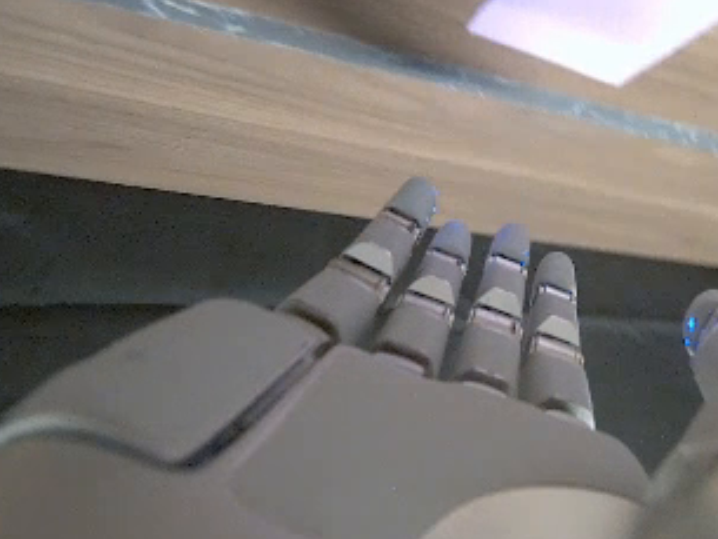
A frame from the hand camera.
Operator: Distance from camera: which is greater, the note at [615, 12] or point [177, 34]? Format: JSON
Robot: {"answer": "point [177, 34]"}
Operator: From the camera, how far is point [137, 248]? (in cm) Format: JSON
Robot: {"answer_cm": 44.4}
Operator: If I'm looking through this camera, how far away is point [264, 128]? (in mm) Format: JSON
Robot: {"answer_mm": 297}
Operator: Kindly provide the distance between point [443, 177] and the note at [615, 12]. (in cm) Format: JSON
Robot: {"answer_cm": 17.6}
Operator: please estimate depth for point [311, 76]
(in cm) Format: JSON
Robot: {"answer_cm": 23.7}
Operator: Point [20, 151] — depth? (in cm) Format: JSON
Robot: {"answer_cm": 38.9}
